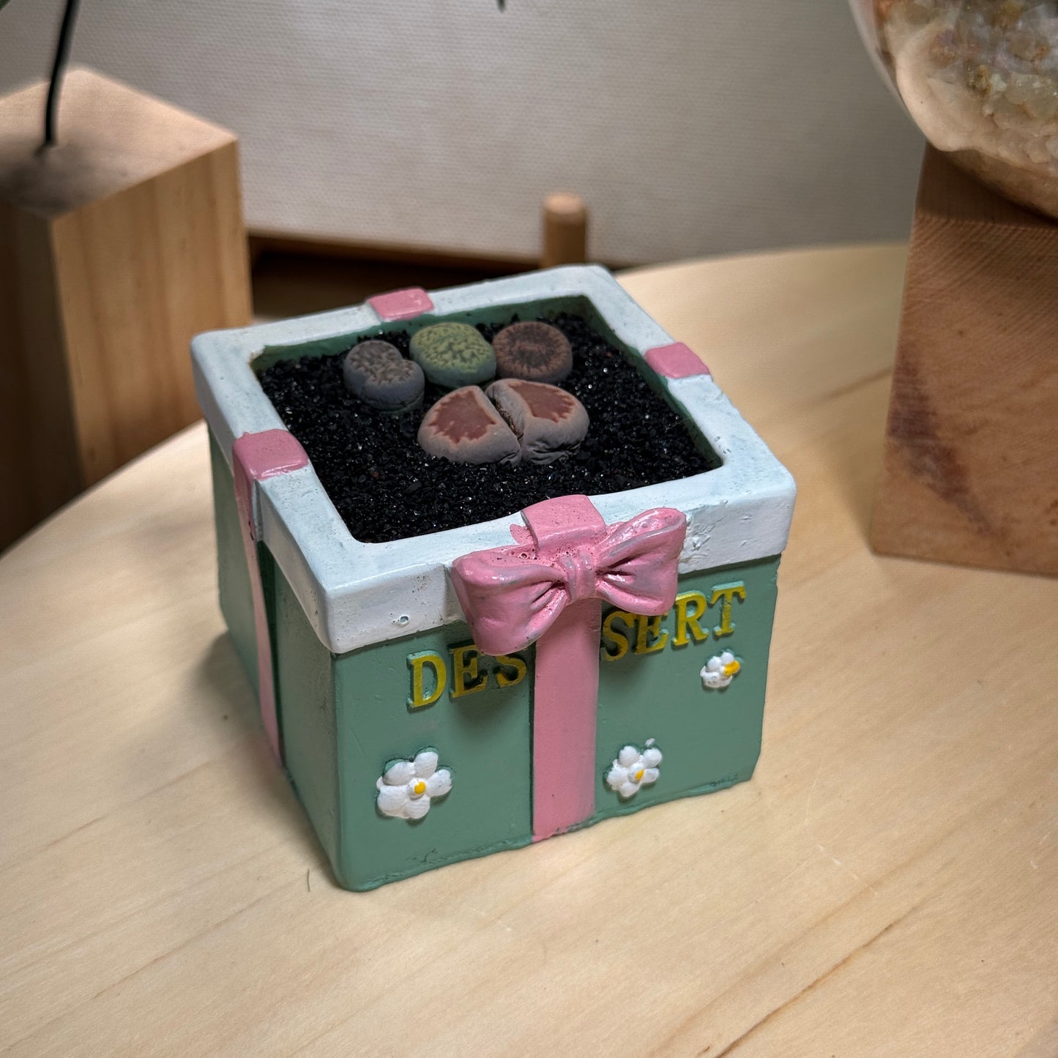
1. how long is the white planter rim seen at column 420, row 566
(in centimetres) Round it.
9
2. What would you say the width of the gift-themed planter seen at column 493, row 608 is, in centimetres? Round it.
9
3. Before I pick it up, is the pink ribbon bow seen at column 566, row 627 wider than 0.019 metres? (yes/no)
Yes
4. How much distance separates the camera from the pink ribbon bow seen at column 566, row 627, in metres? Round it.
0.36
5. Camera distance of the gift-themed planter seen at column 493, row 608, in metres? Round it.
0.34
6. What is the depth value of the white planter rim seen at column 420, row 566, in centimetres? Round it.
34
